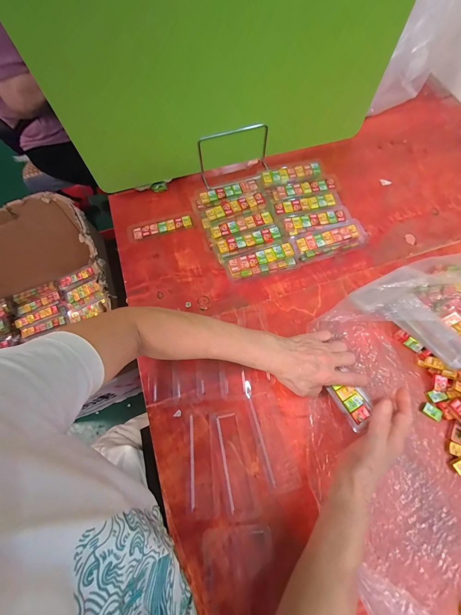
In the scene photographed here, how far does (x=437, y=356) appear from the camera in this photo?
40.9cm

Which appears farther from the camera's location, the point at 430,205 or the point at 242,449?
the point at 430,205

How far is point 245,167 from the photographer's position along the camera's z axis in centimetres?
61.5

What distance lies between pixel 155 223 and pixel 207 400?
0.37 metres

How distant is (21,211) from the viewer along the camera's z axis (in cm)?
65.6

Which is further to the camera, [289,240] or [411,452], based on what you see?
[289,240]

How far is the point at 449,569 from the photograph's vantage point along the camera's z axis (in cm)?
33.1

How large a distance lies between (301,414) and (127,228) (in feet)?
1.60

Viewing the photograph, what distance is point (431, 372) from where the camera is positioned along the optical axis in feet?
1.37

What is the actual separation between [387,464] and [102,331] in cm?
36.7

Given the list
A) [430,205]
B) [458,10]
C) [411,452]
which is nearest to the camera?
[411,452]

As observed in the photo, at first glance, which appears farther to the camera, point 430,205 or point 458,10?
point 458,10

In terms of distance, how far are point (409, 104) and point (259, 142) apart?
44.5 cm

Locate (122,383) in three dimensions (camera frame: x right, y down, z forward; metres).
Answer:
(-0.353, 0.247, 0.849)

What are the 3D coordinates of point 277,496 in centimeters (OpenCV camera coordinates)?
(6.5, 26.1, 35.8)

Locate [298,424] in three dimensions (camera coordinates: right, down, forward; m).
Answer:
(0.105, 0.180, 0.398)

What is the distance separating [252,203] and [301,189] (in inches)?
4.15

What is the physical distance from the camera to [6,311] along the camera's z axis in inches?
30.86

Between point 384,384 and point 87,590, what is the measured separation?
0.43m

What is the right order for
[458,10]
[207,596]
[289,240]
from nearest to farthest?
[207,596]
[289,240]
[458,10]

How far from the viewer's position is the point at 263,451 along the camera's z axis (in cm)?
38.6

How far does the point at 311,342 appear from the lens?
388 mm

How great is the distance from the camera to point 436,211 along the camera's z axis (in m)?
0.55
